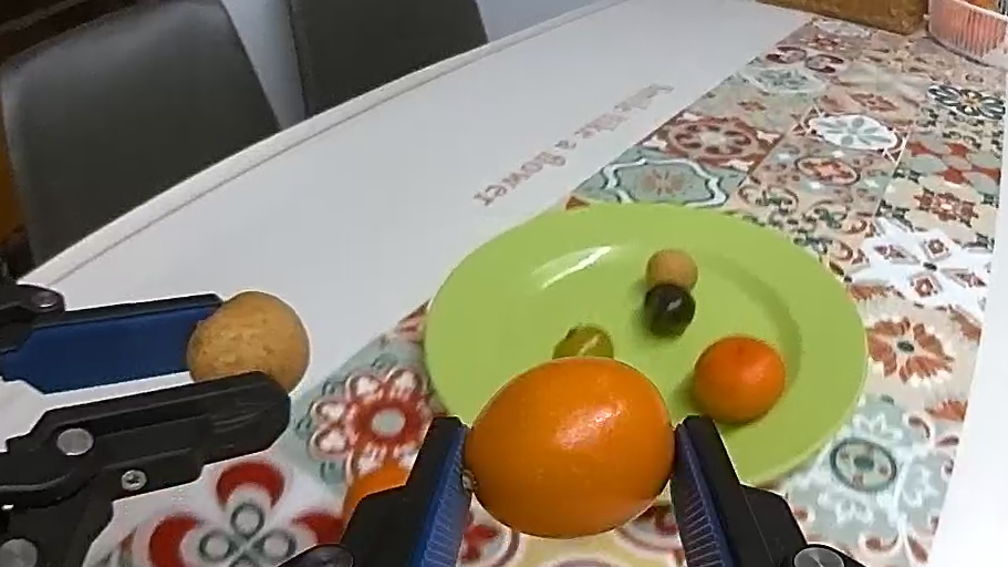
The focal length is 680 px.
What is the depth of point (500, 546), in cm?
25.2
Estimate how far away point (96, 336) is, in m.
0.127
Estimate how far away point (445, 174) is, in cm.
51.7
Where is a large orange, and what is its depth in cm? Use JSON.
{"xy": [570, 449], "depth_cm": 10.6}
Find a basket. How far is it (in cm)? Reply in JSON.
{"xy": [1006, 29], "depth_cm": 72.1}
